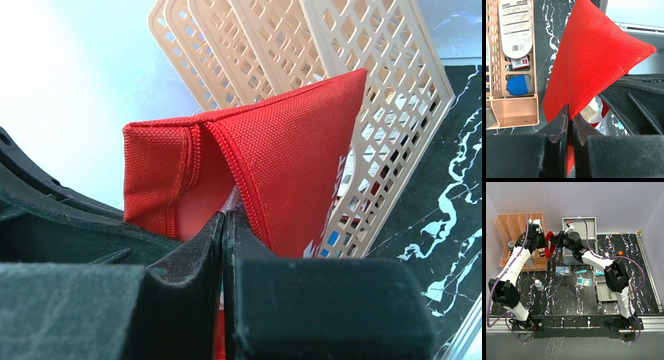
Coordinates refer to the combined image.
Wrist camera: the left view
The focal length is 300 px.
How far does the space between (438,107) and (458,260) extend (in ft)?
0.561

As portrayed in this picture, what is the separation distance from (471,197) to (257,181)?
0.276 m

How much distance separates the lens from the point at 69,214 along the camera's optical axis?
0.132 metres

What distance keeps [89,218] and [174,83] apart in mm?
451

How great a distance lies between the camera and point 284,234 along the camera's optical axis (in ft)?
0.468

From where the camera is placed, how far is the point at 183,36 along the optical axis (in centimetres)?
39.7

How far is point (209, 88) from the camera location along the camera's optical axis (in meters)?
0.438

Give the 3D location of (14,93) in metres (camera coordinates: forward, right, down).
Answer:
(0.433, -0.335, -0.133)

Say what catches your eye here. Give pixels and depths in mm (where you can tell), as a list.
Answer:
- pouch [293, 150]: 134 mm
- thin clear packet [233, 199]

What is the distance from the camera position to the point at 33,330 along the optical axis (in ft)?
0.095

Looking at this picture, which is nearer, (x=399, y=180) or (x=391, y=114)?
(x=391, y=114)

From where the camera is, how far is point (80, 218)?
0.134 metres

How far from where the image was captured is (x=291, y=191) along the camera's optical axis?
0.458 ft

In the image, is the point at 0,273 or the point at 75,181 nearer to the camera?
the point at 0,273

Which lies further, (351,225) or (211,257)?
(351,225)

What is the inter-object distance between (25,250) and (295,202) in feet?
0.414

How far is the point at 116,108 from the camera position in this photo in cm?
50.7

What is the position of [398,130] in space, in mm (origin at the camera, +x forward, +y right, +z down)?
(303, 161, -54)
